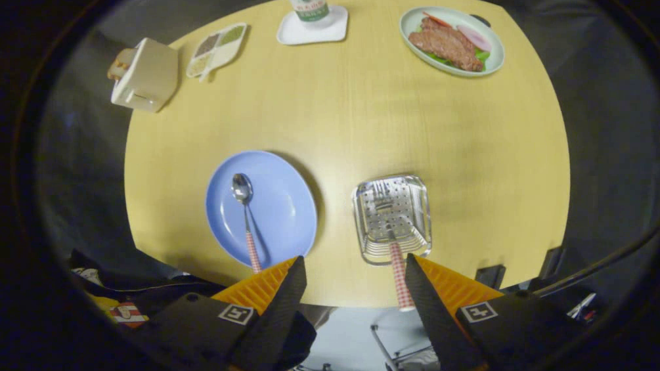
(1) Given the surface at (252, 302) and the surface at (330, 291), return the one farther from the camera.
Solution: The surface at (330, 291).
(2) distance camera the surface at (262, 198)
Solution: Roughly 34 centimeters.
(3) Does the surface at (309, 90) fall at a range of less than 50 centimeters from the camera? Write 1 for yes and 0 for no.
Solution: 1
